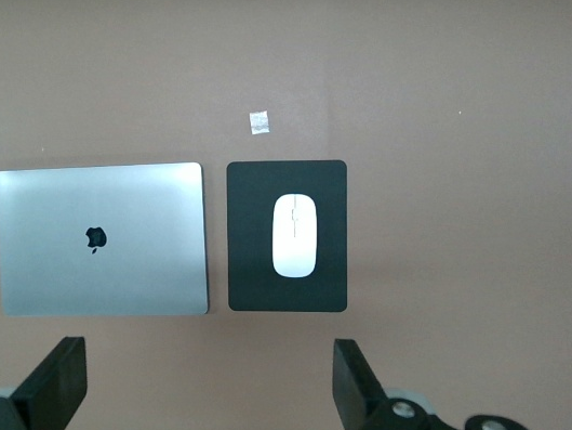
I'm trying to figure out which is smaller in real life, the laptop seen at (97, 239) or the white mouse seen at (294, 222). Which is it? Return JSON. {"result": "white mouse"}
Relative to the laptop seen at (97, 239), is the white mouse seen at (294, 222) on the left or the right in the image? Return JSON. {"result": "right"}
